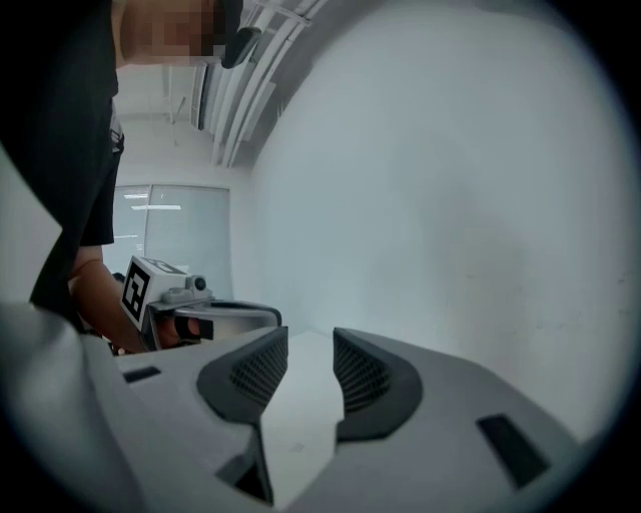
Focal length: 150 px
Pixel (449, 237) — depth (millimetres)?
It's roughly 370 mm from the lens.

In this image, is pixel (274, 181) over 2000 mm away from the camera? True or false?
False.

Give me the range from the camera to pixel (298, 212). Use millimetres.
1001 mm, roughly.

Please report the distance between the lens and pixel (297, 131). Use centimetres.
Close to 97.1 cm.

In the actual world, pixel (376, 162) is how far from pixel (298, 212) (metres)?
It comes to 0.601 m.

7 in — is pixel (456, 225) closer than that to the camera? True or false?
False.

